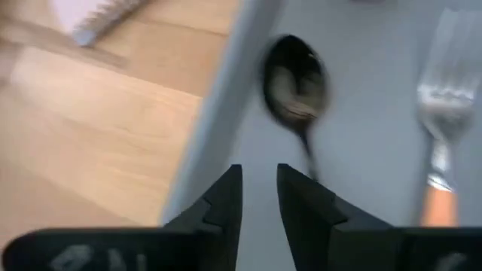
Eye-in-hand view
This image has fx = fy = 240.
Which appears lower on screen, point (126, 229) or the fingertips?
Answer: point (126, 229)
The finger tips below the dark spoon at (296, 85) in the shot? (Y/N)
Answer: Y
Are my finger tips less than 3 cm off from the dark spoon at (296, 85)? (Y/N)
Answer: N
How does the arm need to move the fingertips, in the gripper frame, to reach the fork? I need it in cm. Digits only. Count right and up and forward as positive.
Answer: 10.2, 2.5, 3.3
